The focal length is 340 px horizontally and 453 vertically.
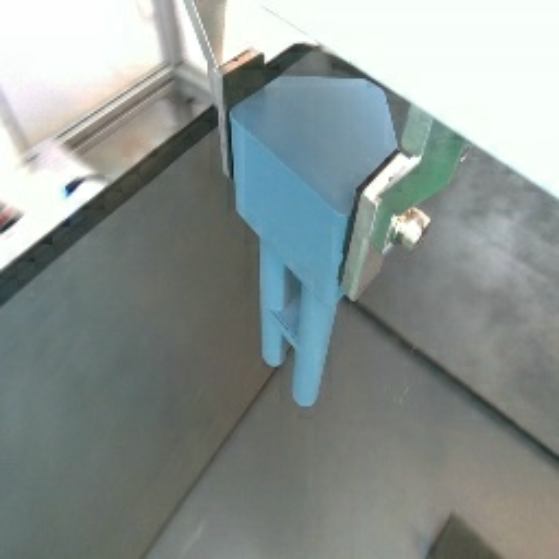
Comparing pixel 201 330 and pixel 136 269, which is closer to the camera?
pixel 136 269

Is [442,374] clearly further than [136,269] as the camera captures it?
Yes

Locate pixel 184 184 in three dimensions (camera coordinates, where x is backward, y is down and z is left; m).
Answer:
(-0.350, -0.075, 0.090)

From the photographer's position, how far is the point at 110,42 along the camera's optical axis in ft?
2.414

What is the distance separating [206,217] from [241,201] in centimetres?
21.5

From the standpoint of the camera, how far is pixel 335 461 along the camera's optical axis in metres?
0.364

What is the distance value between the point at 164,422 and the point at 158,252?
0.411 feet

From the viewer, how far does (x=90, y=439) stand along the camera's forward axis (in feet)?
0.976

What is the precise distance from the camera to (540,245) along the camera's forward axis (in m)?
0.358

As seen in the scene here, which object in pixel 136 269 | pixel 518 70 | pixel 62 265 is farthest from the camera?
pixel 136 269

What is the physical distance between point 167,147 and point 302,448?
280 mm

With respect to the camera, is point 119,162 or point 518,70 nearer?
point 518,70

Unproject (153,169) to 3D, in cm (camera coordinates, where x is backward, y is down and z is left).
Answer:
(-33.9, -8.4, 11.8)

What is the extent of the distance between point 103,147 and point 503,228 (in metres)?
0.698

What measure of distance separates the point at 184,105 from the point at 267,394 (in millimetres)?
592

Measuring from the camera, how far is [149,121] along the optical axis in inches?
29.80

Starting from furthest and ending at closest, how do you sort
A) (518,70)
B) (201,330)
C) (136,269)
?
(201,330) → (136,269) → (518,70)

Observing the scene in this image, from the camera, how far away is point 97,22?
70.1 centimetres

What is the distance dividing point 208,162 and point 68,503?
10.63 inches

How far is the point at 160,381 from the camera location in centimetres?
33.2

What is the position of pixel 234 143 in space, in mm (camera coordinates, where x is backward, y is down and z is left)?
(-145, -44, 16)

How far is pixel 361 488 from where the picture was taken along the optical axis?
351mm

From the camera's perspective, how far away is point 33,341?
0.276 m
